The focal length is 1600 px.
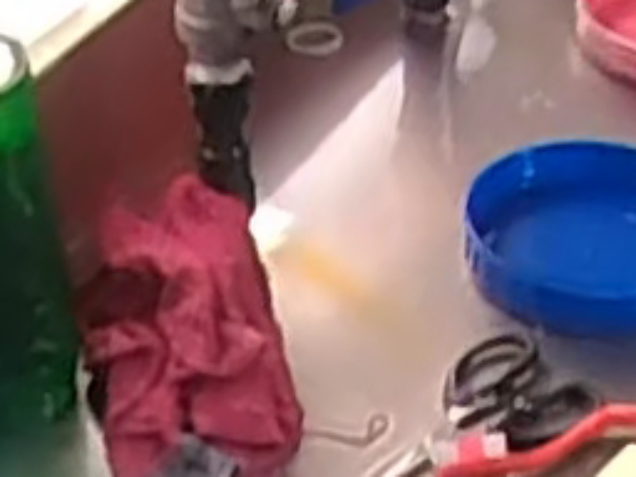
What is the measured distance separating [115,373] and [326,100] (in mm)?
325

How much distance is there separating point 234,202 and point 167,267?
58 millimetres

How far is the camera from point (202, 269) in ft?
2.241

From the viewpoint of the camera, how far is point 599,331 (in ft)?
2.345

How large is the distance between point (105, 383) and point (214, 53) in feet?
0.491

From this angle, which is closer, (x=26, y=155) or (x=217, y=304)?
(x=26, y=155)

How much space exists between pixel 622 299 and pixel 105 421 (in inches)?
9.17

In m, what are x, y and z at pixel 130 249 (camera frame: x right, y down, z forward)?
(-0.082, 0.005, 0.701)

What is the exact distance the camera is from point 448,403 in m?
0.686

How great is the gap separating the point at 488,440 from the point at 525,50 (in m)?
0.411

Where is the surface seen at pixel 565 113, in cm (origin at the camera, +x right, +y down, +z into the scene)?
(13.8, -7.0, 88.7)

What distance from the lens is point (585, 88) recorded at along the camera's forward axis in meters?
0.919

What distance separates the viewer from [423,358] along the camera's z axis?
710 mm

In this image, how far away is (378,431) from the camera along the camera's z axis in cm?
67.7

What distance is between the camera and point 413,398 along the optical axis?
0.692m

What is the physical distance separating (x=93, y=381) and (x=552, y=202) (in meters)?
0.247

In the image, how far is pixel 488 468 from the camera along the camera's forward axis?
0.645m

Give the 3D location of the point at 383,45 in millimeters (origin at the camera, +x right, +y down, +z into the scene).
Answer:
(38, -113, 931)

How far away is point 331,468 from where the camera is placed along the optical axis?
663 millimetres
